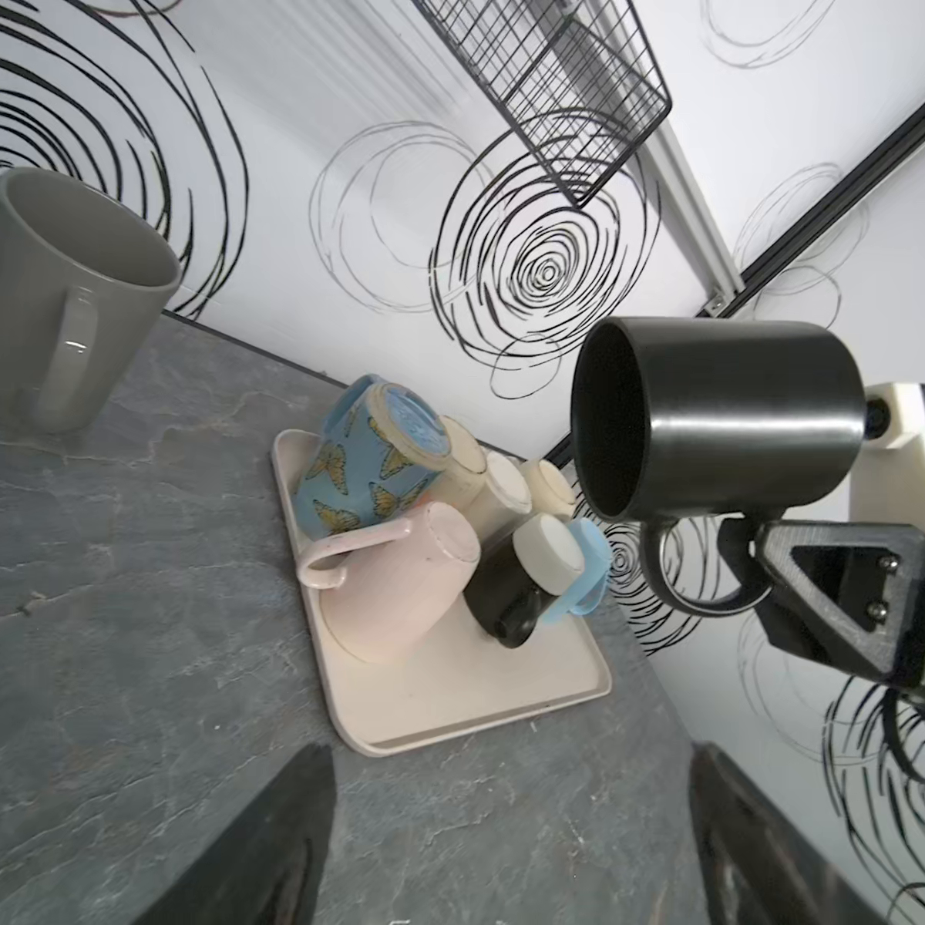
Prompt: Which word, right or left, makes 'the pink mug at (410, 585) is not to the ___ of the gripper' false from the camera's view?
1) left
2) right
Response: 1) left

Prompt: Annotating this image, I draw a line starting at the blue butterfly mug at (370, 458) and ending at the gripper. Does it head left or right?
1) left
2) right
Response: 2) right

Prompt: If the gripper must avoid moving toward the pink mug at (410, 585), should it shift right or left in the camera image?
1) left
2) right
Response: 2) right

